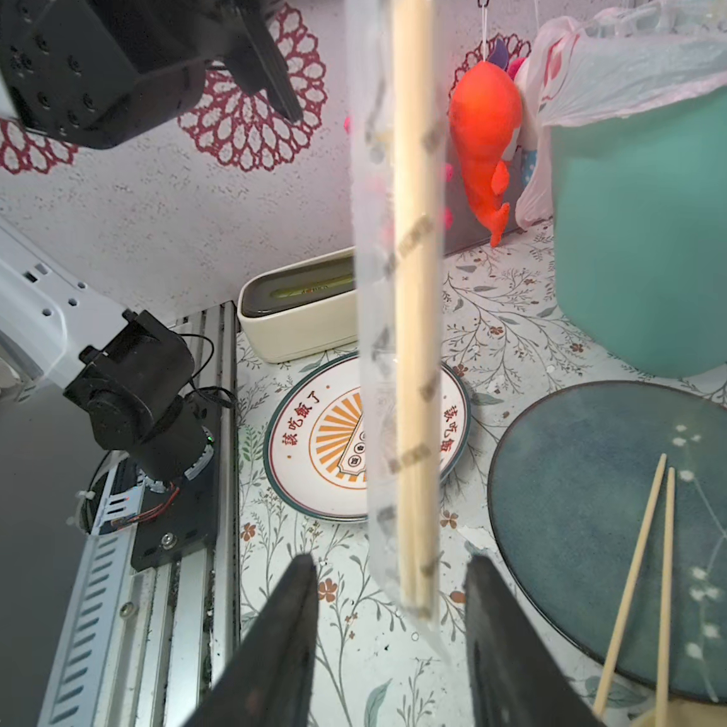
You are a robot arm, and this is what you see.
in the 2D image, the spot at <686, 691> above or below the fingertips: below
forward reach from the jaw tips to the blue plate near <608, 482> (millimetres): 183
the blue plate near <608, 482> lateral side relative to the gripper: right
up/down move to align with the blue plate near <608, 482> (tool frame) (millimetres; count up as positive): -147
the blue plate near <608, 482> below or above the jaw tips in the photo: above
